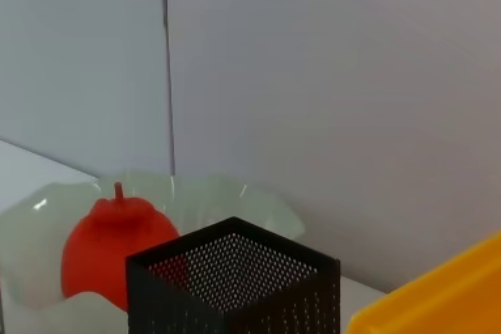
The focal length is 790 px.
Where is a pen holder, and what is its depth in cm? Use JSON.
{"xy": [232, 294], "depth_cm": 40.7}
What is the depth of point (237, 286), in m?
0.41
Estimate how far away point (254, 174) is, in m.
0.64
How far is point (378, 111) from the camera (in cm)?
54.1
